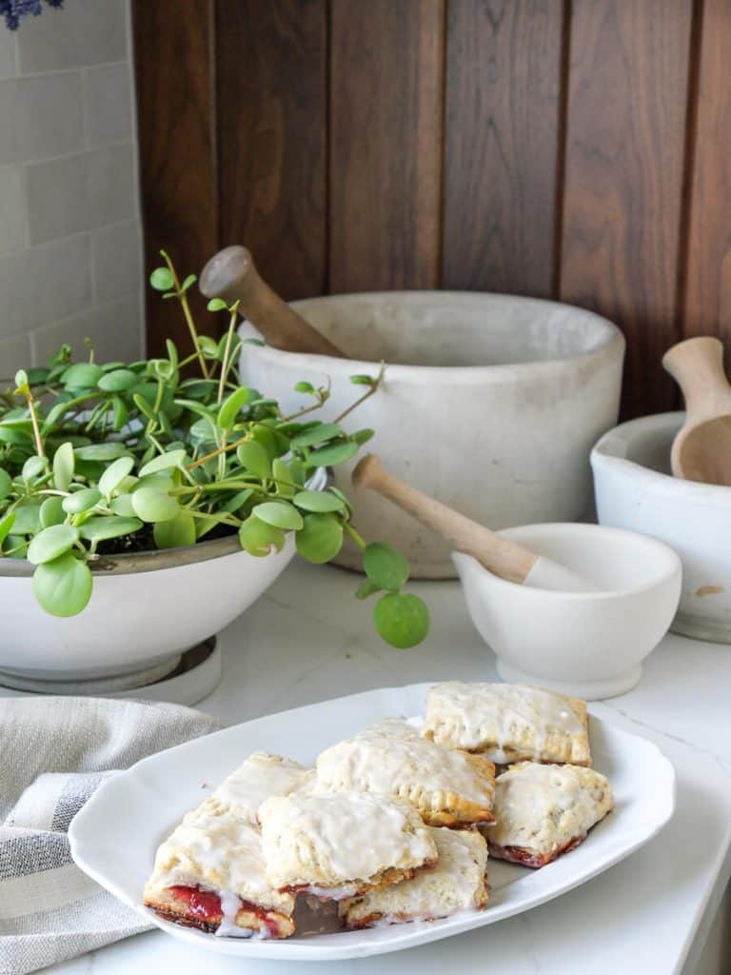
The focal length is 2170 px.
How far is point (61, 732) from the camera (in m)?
1.27
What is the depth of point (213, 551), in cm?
128.9
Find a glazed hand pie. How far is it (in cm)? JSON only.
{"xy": [411, 773], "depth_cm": 116.4}
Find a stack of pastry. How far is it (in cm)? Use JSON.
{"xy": [386, 819], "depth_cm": 111.7}
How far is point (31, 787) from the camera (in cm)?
122.4
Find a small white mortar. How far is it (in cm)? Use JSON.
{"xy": [577, 620], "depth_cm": 134.2}
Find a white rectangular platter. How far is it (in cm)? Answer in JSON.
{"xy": [308, 732], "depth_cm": 127.8}
